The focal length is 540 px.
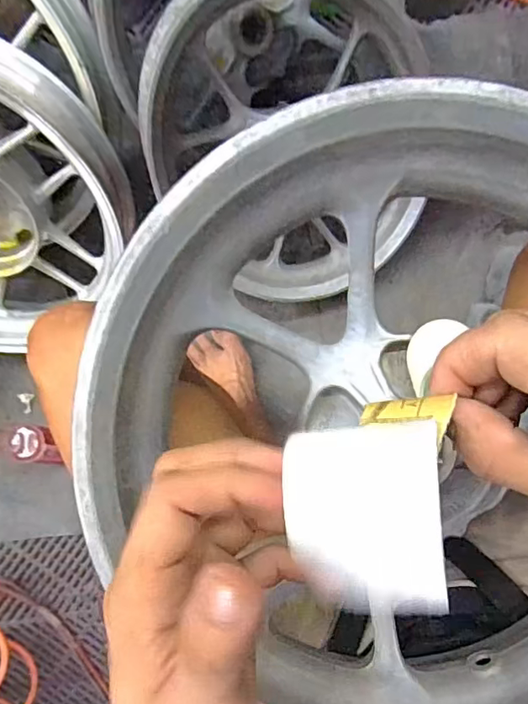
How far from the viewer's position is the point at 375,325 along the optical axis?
0.34 metres

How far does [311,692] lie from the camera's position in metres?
0.28

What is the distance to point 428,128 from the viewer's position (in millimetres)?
278

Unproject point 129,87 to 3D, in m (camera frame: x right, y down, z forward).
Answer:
(-0.139, -0.283, 0.734)

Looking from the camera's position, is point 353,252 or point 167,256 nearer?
point 167,256

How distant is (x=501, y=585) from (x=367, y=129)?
12.56 inches

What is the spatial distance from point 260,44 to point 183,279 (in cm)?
59.7

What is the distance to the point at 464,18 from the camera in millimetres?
961

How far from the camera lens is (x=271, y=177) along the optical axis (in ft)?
0.95

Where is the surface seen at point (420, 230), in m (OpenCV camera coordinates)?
(0.251, -0.179, 0.868)

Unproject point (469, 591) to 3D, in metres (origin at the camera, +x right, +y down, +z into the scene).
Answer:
(0.162, 0.188, 0.373)

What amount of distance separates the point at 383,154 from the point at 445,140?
0.03 meters

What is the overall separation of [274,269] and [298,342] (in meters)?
0.49

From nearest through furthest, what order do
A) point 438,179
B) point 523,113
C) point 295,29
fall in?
point 523,113
point 438,179
point 295,29

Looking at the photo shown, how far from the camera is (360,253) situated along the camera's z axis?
0.33 meters

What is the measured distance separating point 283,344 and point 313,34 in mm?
622

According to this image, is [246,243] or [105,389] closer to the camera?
[105,389]

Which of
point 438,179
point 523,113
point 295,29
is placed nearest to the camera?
point 523,113

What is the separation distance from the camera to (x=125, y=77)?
2.398 feet

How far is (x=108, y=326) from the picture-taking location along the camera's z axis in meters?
0.28

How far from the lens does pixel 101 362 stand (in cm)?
27.6

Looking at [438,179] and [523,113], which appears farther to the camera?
[438,179]

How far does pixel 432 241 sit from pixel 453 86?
0.63 m
